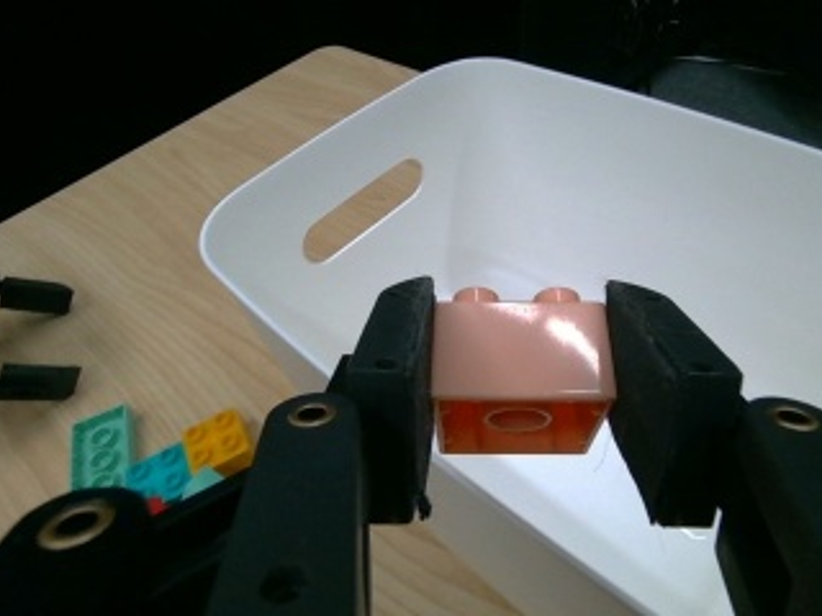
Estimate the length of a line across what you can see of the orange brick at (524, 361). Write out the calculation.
True size ≈ 3.0 cm
Edges: (524, 304), (524, 453)
Apparent size = 453 − 304 = 149 px
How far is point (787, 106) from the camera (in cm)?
159.1
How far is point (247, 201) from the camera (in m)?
0.236
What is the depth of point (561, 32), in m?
1.457
